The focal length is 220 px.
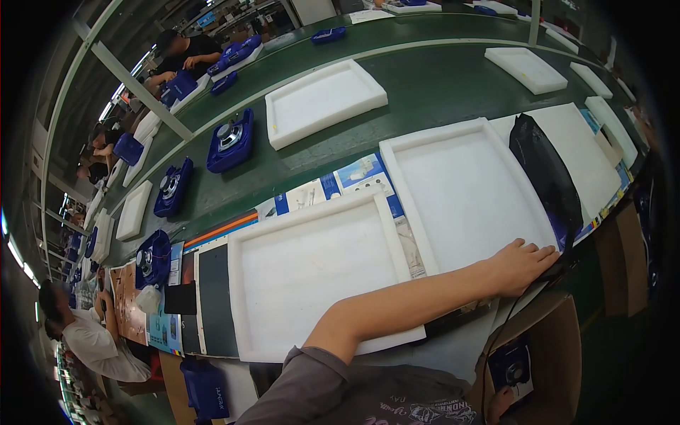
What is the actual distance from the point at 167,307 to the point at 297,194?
1.833ft

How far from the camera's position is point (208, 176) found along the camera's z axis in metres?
0.663

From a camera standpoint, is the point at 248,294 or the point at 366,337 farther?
the point at 248,294

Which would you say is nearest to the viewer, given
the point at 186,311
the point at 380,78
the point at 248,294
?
the point at 248,294

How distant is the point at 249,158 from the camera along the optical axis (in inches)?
24.11

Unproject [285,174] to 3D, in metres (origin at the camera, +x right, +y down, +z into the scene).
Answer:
(-0.128, -0.108, 0.535)

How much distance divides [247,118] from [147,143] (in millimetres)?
1341

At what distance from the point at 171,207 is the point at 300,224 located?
59.5 centimetres

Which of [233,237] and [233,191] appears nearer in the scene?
[233,237]

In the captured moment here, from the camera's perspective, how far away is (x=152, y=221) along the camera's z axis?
2.366ft

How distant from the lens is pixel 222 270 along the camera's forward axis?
1.627 feet

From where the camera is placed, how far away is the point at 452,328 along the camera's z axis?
506 millimetres

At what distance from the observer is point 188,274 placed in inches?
19.95

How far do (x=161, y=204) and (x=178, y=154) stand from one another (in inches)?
13.79

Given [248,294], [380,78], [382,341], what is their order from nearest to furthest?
[382,341]
[248,294]
[380,78]

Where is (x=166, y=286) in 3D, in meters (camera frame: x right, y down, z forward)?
(-0.556, 0.227, 0.520)

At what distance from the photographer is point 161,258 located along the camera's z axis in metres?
0.545

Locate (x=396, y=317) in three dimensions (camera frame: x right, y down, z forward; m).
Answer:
(0.082, 0.136, 0.266)

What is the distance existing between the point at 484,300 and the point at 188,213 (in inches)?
33.99

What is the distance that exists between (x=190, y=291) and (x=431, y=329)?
0.693 meters

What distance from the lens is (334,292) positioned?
1.224ft

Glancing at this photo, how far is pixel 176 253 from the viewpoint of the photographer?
1.823ft

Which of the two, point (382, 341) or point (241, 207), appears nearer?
point (382, 341)
